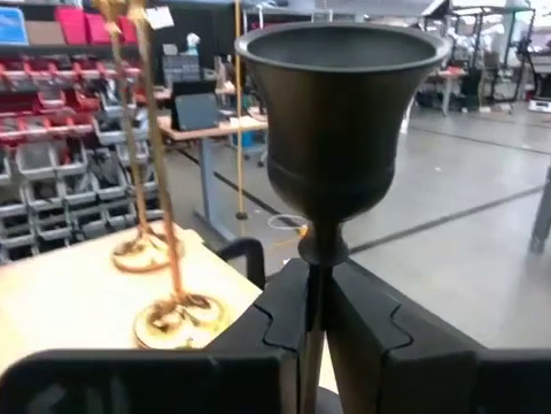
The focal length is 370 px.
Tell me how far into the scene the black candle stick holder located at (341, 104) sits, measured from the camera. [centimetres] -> The black candle stick holder located at (341, 104) lies at roughly 7 cm from the camera.
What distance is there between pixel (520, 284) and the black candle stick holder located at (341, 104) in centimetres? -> The real-world distance between pixel (520, 284) and the black candle stick holder located at (341, 104) is approximately 240 cm.
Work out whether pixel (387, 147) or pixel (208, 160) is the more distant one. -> Of the pair pixel (387, 147) and pixel (208, 160), the one farther out is pixel (208, 160).
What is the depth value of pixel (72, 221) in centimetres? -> The distance between the camera and pixel (72, 221) comes out to 186 cm.
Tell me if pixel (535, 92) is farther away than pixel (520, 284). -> yes
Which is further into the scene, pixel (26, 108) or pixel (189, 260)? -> Comparing pixel (189, 260) and pixel (26, 108), the more distant object is pixel (26, 108).
